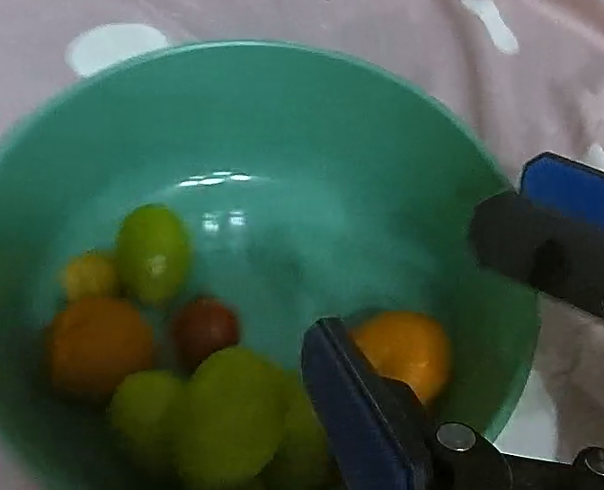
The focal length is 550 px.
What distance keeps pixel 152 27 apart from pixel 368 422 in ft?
1.126

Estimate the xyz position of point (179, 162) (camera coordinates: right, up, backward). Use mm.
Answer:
(-58, 39, -258)

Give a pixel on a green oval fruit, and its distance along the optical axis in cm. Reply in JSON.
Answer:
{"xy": [155, 252], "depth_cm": 22.5}

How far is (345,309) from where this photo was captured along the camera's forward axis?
0.832 feet

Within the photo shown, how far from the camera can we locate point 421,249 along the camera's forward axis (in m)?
0.257

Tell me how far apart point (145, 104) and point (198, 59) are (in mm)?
31

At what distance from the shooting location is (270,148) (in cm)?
26.9

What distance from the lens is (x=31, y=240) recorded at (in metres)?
0.207

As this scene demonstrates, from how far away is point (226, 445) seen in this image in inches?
6.04

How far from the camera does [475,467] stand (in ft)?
0.255

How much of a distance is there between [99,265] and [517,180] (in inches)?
9.55

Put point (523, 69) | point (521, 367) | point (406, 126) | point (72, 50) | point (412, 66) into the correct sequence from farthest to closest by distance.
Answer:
point (523, 69) → point (412, 66) → point (72, 50) → point (406, 126) → point (521, 367)

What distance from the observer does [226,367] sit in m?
0.166

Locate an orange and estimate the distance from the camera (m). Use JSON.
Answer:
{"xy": [405, 355], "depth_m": 0.200}

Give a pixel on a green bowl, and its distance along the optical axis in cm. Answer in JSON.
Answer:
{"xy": [230, 95], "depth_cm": 24.7}

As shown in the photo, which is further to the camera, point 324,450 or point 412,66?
point 412,66

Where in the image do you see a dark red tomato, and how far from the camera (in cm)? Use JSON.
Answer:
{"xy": [205, 326], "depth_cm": 21.5}

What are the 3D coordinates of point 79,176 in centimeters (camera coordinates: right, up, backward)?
(-9.6, 2.9, -22.4)

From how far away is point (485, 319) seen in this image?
0.207 m

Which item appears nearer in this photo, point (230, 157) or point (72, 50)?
point (230, 157)

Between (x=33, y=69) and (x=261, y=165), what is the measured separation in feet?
0.589
